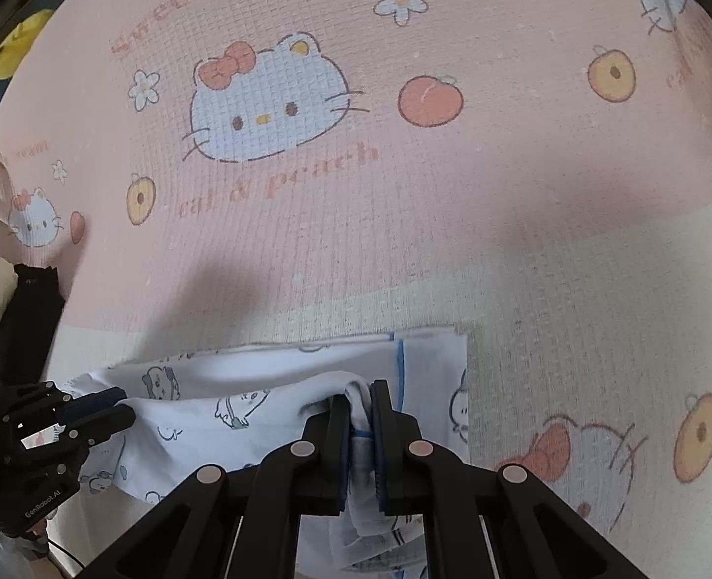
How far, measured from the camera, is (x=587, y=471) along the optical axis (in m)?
0.125

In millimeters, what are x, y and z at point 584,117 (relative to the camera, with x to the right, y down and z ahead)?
(245, -192, 220)

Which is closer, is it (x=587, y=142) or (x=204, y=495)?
(x=204, y=495)

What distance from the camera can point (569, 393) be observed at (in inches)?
6.00

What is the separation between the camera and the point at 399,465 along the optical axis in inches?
2.85

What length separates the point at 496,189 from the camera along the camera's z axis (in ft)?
0.777

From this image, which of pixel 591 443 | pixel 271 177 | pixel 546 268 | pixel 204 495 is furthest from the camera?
pixel 271 177

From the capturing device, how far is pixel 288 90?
264mm

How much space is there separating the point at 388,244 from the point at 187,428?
19.5 cm

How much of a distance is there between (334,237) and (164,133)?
0.805ft

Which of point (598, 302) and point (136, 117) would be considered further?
point (136, 117)

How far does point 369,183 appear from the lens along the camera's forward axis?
266 mm

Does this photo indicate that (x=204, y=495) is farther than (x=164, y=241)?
No

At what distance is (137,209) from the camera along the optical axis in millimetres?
299

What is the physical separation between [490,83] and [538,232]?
6.94 inches

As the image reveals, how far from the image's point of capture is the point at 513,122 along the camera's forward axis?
0.251m

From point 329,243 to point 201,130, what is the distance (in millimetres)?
205

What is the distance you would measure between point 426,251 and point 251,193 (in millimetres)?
185

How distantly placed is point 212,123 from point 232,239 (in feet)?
0.450

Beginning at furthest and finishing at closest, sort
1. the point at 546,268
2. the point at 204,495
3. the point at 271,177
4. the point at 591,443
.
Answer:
the point at 271,177 > the point at 546,268 > the point at 591,443 > the point at 204,495

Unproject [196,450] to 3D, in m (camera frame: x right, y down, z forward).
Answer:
(-0.099, 0.097, 0.148)

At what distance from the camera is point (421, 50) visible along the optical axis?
0.780ft

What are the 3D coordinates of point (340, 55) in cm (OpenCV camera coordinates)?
(-1.7, -24.3, 24.6)
